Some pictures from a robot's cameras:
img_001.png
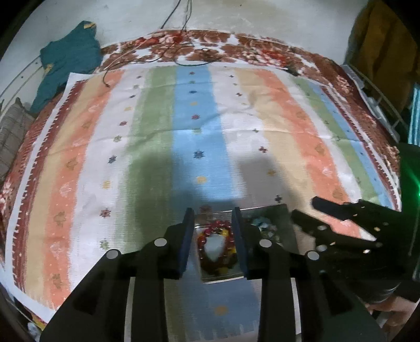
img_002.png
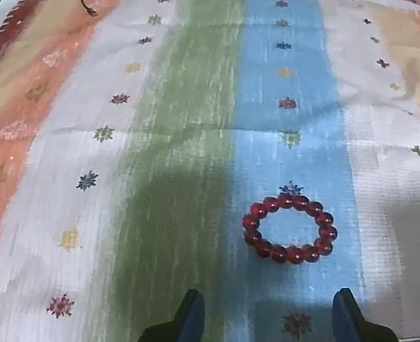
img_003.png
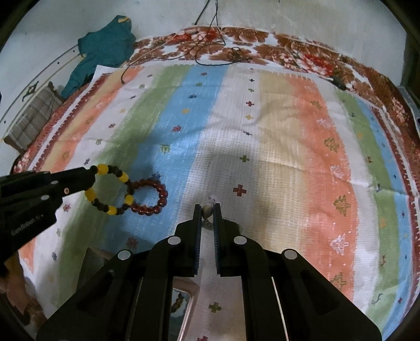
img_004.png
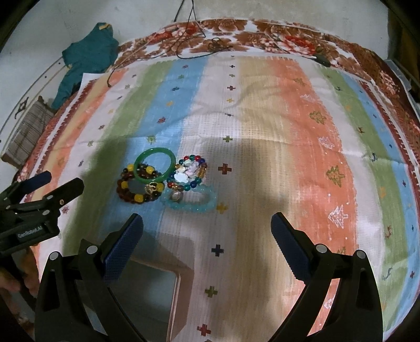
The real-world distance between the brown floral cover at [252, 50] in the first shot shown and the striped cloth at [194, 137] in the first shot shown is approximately 68.3 cm.
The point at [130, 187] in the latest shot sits 25.3 cm from the camera.
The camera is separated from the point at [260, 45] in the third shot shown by 52.6 cm.
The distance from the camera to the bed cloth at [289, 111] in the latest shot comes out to 28.6 cm.
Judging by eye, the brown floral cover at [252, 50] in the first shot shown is 64.7 cm from the camera.
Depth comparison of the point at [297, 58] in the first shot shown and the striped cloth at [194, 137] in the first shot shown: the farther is the point at [297, 58] in the first shot shown.
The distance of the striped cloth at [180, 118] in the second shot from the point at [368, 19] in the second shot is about 38.0 cm.
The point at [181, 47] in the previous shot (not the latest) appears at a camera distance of 57.5 cm.
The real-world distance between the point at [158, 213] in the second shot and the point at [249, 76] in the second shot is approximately 20.3 cm.
